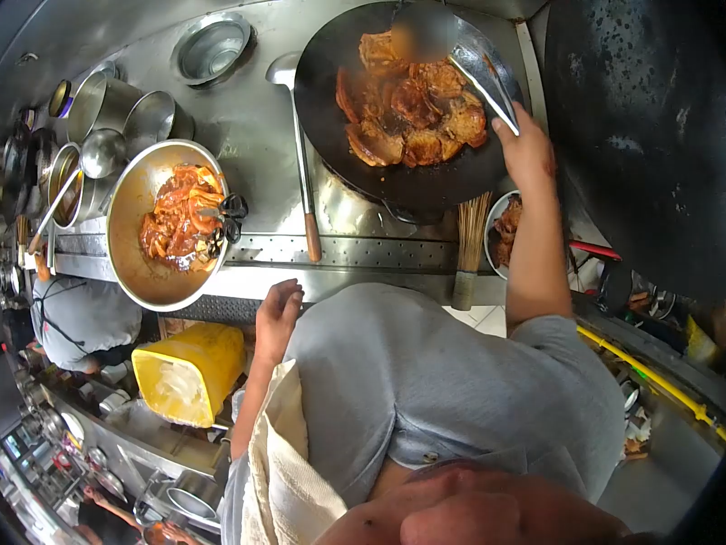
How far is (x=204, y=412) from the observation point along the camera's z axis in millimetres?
948

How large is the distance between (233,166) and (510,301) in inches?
25.86

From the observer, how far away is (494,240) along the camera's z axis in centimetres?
61.0

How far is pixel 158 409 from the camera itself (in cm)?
92.5

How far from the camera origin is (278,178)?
1.971 ft

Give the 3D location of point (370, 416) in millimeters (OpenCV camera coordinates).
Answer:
(9, 132, 231)

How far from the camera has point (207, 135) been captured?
1.847 ft

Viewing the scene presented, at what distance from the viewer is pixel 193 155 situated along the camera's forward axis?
0.483 m

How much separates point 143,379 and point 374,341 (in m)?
1.249

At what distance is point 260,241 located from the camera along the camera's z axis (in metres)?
0.633

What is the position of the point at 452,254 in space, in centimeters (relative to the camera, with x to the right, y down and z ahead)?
(22.0, -4.1, 65.8)

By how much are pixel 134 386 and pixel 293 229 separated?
1.600 meters

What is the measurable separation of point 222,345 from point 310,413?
112.0cm

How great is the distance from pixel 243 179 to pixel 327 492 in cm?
65.3

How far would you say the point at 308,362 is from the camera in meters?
0.321

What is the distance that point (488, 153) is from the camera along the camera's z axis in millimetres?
524

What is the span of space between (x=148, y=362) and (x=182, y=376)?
175mm

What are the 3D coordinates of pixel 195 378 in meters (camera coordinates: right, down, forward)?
(-0.757, 0.498, 1.047)
